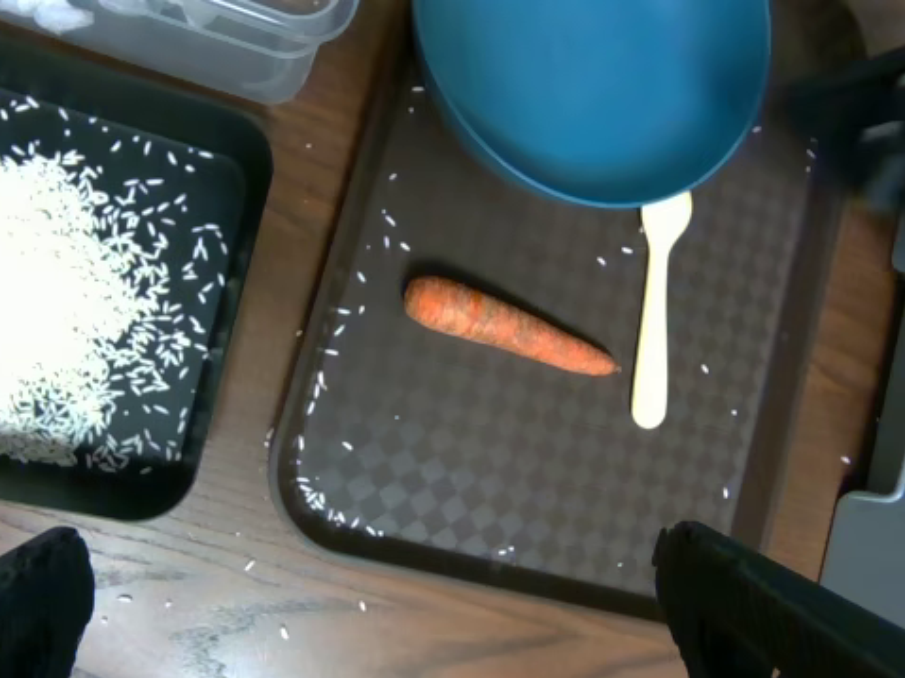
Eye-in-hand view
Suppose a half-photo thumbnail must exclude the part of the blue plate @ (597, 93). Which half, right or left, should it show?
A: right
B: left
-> B: left
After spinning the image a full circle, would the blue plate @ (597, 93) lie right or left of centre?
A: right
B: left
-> A: right
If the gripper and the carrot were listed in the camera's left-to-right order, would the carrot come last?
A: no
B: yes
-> B: yes
